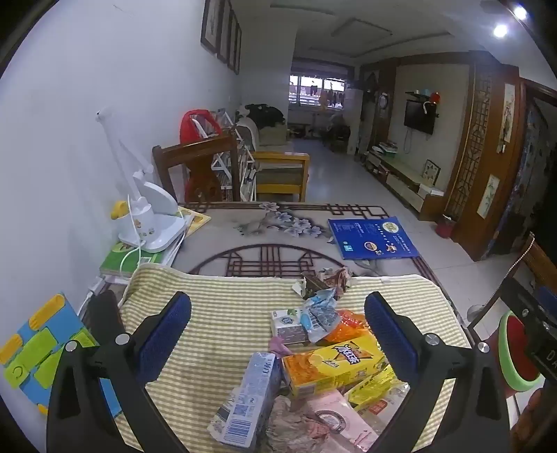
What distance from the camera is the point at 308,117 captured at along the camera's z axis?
15.975 ft

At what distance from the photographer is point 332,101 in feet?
15.006

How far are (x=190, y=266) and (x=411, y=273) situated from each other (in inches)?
22.34

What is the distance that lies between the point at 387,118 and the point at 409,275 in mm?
4083

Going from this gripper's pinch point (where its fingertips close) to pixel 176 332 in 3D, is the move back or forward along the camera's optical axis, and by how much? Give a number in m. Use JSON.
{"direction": "back", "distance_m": 0.046}

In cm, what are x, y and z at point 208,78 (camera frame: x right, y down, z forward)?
(-51.5, -114.1, 120.0)

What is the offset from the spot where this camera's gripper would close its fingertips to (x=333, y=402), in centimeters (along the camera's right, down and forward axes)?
(6.8, 17.4, 7.0)

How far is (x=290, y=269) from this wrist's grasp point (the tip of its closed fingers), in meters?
0.367

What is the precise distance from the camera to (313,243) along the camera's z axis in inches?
22.84

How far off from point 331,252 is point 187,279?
36.5cm

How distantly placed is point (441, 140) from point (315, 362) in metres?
3.201

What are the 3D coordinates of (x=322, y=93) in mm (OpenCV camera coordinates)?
(1111, -3549, 4473)

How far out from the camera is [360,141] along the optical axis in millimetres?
4470

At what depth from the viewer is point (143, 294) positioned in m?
0.376

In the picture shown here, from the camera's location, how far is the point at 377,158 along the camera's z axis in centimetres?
334.1

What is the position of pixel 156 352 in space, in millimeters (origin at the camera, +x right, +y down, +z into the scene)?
(-48, 46, 65)

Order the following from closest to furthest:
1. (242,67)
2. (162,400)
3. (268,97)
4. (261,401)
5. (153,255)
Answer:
(261,401), (162,400), (153,255), (242,67), (268,97)

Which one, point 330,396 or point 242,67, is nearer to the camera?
point 330,396

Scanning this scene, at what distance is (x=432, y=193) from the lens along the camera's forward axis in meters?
2.145

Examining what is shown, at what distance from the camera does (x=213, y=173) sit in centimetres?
95.5

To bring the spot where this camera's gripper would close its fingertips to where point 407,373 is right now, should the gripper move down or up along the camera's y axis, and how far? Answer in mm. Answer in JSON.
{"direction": "down", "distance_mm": 17}

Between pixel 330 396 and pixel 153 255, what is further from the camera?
pixel 153 255

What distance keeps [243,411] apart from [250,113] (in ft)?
11.419

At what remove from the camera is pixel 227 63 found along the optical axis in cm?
167.7

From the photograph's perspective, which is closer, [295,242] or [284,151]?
[295,242]

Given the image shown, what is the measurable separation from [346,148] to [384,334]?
5276 mm

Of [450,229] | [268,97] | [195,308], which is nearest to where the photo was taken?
[195,308]
